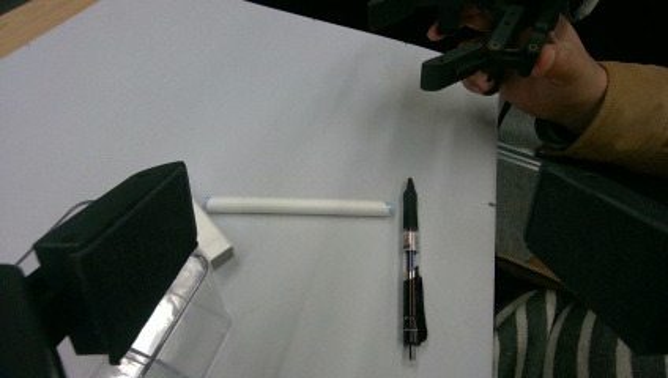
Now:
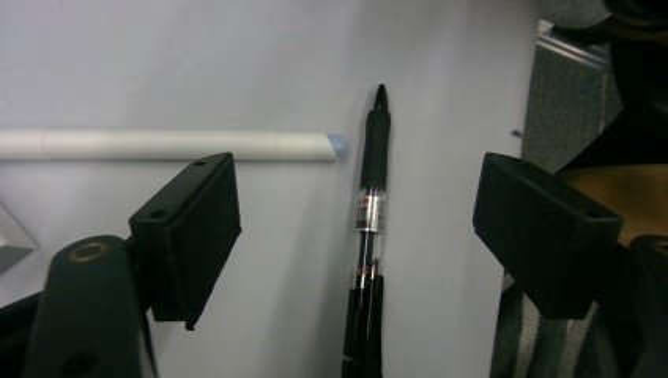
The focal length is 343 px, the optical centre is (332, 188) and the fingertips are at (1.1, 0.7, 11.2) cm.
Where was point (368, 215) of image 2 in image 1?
[410, 242]
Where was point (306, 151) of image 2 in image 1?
[373, 210]
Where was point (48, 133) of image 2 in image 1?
[244, 198]
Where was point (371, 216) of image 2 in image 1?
[411, 242]
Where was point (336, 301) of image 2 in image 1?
[395, 289]
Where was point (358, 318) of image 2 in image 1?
[410, 295]
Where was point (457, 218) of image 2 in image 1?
[461, 248]
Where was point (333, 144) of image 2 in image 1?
[387, 206]
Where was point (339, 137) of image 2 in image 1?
[390, 203]
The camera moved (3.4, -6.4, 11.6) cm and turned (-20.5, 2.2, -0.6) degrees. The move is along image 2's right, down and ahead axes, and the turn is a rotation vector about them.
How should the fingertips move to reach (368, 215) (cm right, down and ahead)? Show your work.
Match in image 1: (410, 242)
Lens distortion: small
With the camera's turn undone = (410, 242) rotated by (20.5, -2.2, 0.6) degrees = (397, 119)
Parallax in y = 119 - 215 = -96 px
Pixels from centre = 119 - 188 = -69 px
Depth = (focal length * move down - pixels from centre * move ahead) / parallax = (343 * (-6.4) - (-69) * 11.6) / (-96) = (-2195.2 - (-800.4)) / (-96) = -1394.8 / (-96) = 14.5 cm
Right of the camera = (x - centre x) * depth / focal length = (368 - 332) * 14.5 / 343 = 1.5 cm
Down from the camera = (y - centre y) * depth / focal length = (215 - 188) * 14.5 / 343 = 1.1 cm
From the fingertips = (right, down, depth) - fingertips = (1.5, 1.1, 14.5) - (1.1, 0.7, 11.2) = (0.4, 0.4, 3.3) cm
Would closing now pinch that exact spot? no
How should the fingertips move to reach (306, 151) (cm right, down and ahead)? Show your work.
Match in image 1: (373, 210)
Lens distortion: small
With the camera's turn undone = (373, 210) rotated by (20.5, -2.2, 0.6) degrees = (361, 85)
Parallax in y = 85 - 151 = -66 px
Pixels from centre = 85 - 188 = -103 px
Depth = (focal length * move down - pixels from centre * move ahead) / parallax = (343 * (-6.4) - (-103) * 11.6) / (-66) = (-2195.2 - (-1194.8)) / (-66) = -1000.4 / (-66) = 15.2 cm
Right of the camera = (x - centre x) * depth / focal length = (306 - 332) * 15.2 / 343 = -1.2 cm
Down from the camera = (y - centre y) * depth / focal length = (151 - 188) * 15.2 / 343 = -1.6 cm
From the fingertips = (right, down, depth) - fingertips = (-1.2, -1.6, 15.2) - (1.1, 0.7, 11.2) = (-2.3, -2.3, 4.0) cm
Would closing now pinch that exact spot? no
